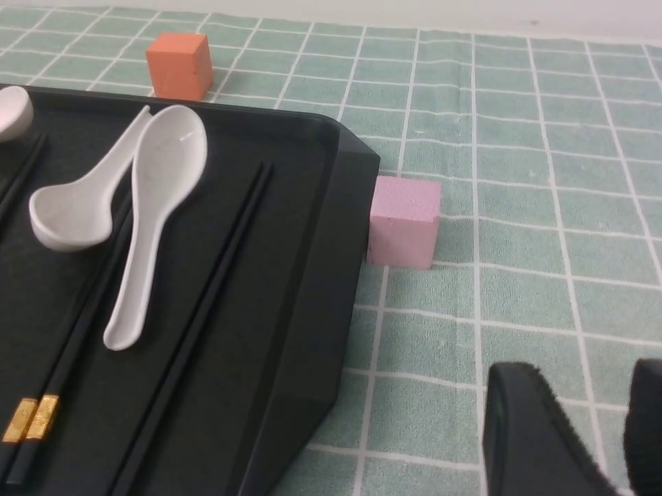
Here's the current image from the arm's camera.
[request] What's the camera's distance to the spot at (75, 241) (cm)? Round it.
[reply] That's 31 cm.
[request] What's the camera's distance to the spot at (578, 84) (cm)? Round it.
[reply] That's 51 cm.
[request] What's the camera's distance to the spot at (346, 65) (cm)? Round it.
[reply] That's 53 cm.
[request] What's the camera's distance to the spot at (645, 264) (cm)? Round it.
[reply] That's 35 cm.
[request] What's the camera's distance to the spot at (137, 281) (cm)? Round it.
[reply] That's 31 cm.
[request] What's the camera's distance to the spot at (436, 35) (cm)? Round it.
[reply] That's 58 cm.
